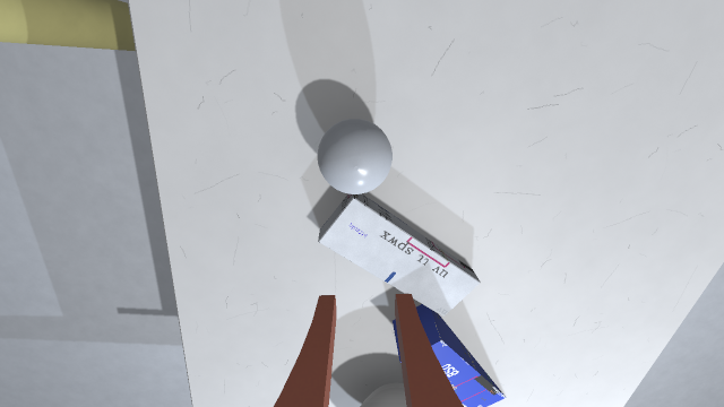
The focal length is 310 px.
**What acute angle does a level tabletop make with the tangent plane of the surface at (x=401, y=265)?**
0 deg

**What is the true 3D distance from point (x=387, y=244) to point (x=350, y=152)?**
10 centimeters

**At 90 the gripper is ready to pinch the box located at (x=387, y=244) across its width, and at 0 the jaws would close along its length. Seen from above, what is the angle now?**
38 deg

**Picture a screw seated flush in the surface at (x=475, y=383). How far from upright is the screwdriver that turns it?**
14 deg

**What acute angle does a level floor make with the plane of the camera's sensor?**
24 deg

